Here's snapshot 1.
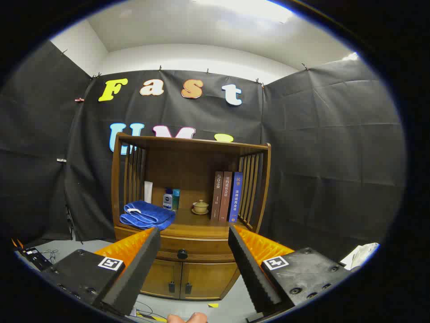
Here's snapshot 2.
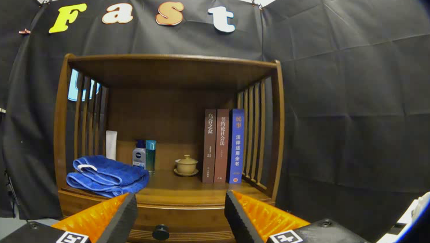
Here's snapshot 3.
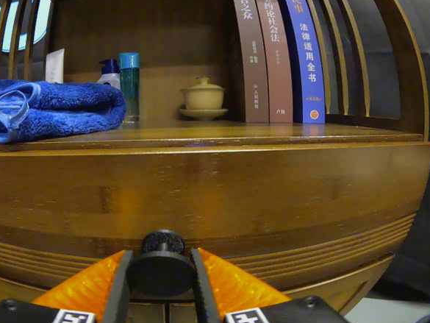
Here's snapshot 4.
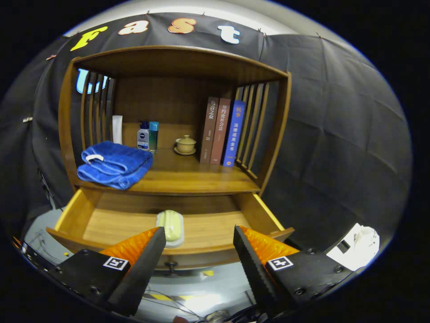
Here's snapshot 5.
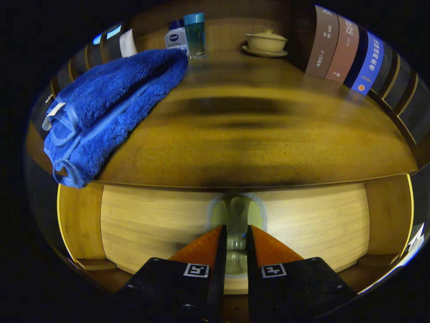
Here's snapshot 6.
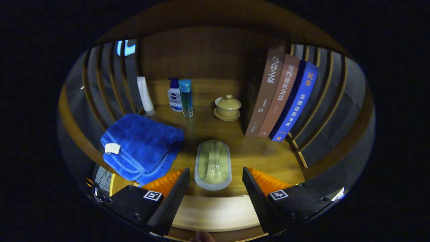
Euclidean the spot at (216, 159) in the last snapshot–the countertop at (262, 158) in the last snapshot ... 13 centimetres
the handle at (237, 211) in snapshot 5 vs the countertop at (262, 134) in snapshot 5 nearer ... The countertop
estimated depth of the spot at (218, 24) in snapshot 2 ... 124 centimetres
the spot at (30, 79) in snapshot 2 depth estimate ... 77 centimetres
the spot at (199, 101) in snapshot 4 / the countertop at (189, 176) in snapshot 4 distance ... 38 centimetres
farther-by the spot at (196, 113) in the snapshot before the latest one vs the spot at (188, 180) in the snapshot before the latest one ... 3 centimetres
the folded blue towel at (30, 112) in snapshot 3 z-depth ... 13 centimetres
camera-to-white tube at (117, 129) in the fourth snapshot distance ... 46 centimetres
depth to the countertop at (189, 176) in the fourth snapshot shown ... 41 centimetres
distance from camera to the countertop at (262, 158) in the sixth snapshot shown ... 25 centimetres
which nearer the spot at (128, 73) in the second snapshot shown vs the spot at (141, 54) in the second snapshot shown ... The spot at (141, 54) in the second snapshot shown
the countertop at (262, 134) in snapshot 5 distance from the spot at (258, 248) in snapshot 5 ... 10 centimetres
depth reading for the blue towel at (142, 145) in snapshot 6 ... 18 centimetres
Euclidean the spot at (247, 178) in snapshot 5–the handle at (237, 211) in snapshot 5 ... 8 centimetres
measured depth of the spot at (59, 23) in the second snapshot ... 86 centimetres
